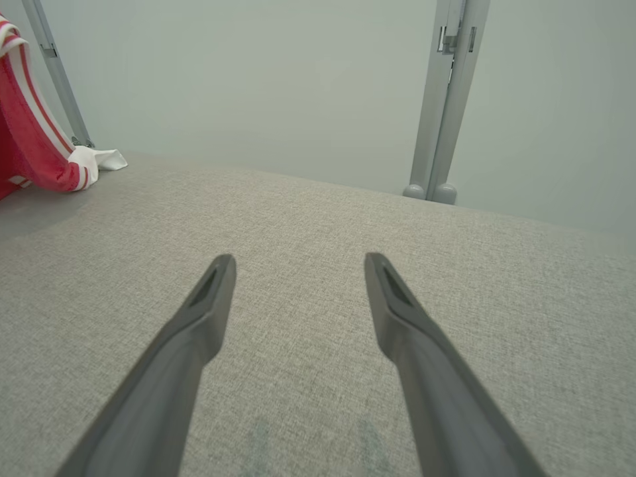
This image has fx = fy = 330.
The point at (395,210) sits 31.7 cm from the camera.
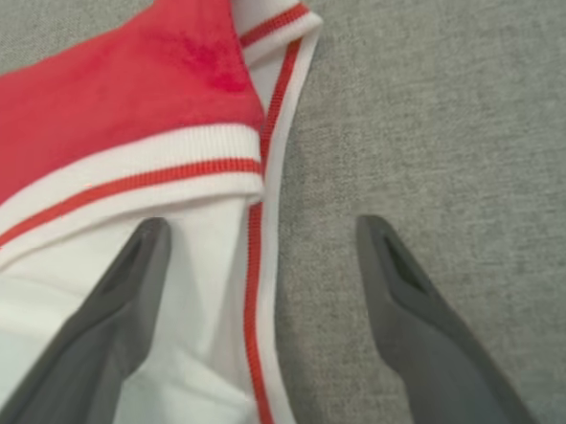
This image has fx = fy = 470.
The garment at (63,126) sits 11.9 cm from the camera.
